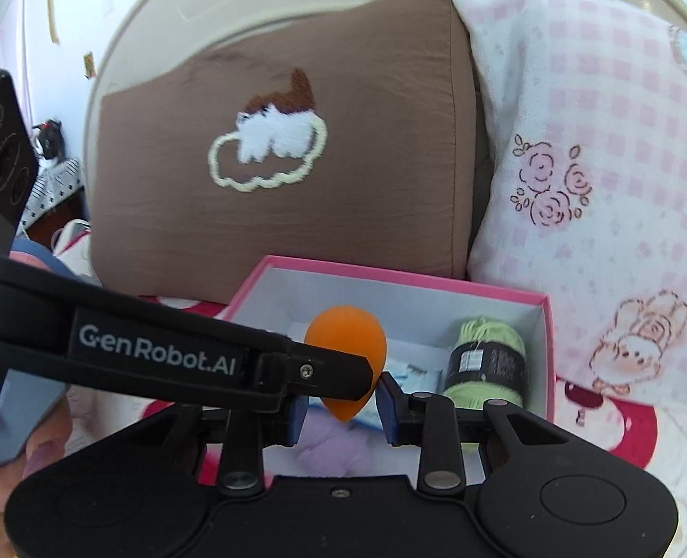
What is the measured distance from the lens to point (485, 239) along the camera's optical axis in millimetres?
306

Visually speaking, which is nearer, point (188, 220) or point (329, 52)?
point (329, 52)

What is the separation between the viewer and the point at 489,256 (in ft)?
0.98

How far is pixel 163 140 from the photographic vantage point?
14.95 inches

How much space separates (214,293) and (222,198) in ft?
0.45

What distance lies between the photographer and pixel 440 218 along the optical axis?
0.29 metres

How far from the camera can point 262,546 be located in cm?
3.9

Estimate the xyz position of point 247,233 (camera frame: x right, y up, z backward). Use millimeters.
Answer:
(-100, 49, -352)

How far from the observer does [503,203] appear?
0.27 metres

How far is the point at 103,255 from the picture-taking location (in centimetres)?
45.9

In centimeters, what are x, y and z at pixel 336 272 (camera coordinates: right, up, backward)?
(-0.6, 0.6, -32.9)

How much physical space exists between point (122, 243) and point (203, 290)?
0.16 metres

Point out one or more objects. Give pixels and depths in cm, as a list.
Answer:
- brown cushion [279, 178]: 31.0 cm

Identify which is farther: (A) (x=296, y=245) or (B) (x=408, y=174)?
(A) (x=296, y=245)

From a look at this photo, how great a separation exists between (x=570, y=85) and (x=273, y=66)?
0.27 m

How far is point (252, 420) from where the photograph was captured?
0.07 metres

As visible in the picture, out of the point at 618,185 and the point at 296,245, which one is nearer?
the point at 618,185

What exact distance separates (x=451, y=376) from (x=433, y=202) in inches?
5.91
